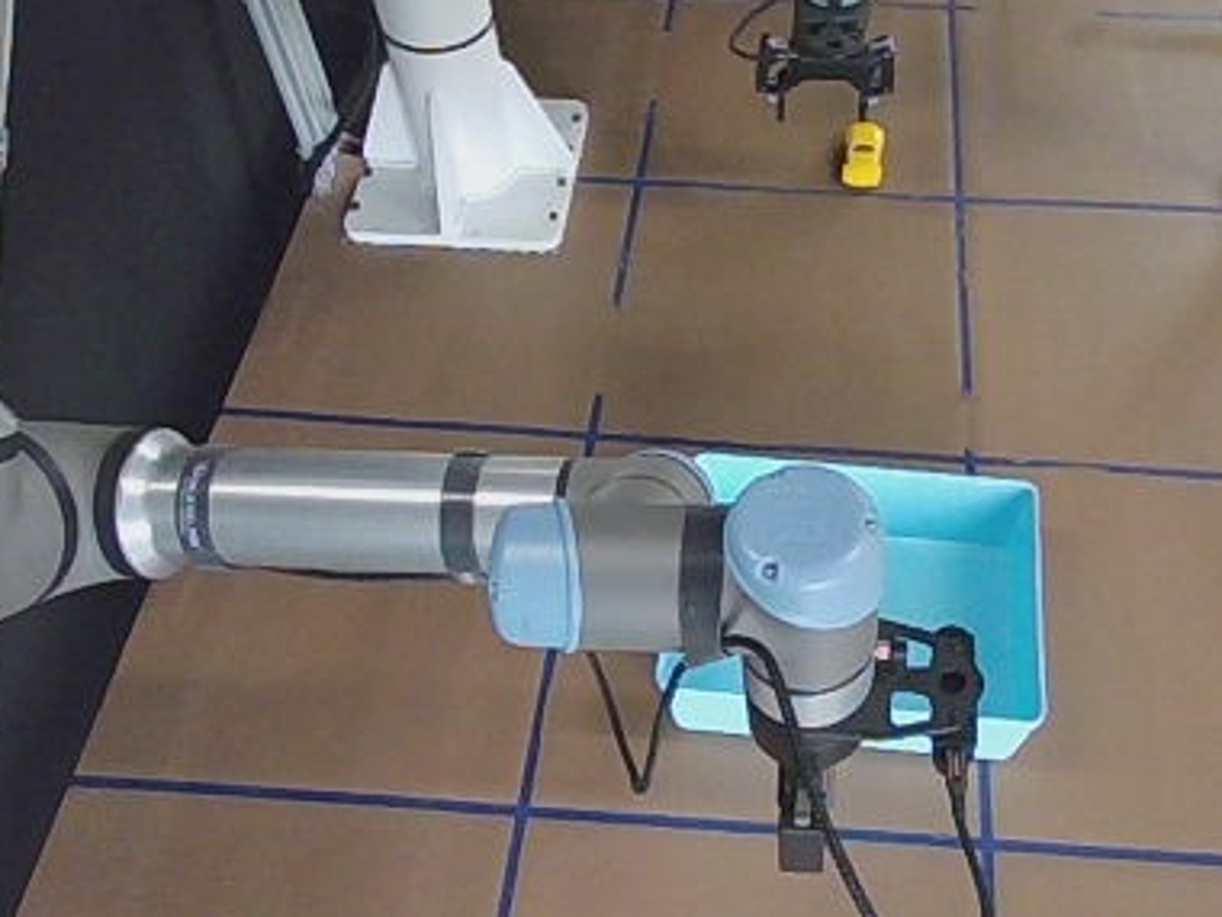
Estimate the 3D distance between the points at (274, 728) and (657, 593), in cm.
64.9
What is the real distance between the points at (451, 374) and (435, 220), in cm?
23.2
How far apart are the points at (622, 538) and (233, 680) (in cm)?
68.1
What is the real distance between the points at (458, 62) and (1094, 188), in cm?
77.8
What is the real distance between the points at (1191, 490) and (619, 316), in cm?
64.7
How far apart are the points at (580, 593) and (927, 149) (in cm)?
110.7
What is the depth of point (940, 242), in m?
1.416
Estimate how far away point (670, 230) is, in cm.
143.5
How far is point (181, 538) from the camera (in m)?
0.722
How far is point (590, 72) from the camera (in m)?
1.609
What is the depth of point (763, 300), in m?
1.365
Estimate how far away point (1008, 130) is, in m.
1.544
